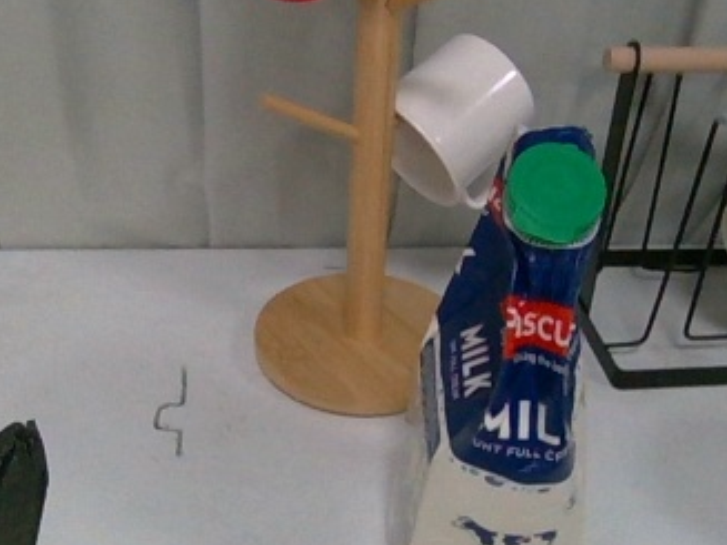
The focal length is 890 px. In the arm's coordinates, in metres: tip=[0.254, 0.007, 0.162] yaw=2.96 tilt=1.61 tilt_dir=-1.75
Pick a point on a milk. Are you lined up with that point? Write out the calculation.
Milk: pixel (501, 432)
Going straight down, the gripper lands: below the image
Gap right in the image ≈ 0.057 m
Gap up in the image ≈ 0.143 m
Image right, in the arm's axes = (cos(yaw), sin(yaw)) = (cos(2.96), sin(2.96)) = (-0.984, 0.181)
Image up, in the arm's axes = (-sin(yaw), cos(yaw)) = (-0.181, -0.984)
Move = gap right × image right + gap up × image up = 0.057 × (-0.984, 0.181) + 0.143 × (-0.181, -0.984) = (-0.082, -0.130) m
Target = tip + move = (0.254, 0.007) + (-0.082, -0.130) = (0.172, -0.123) m
Length of the move = √((-0.082)² + (-0.130)²) = 0.154 m
Lined up (within 0.02 m)? 0.154 ≥ 0.02, so no
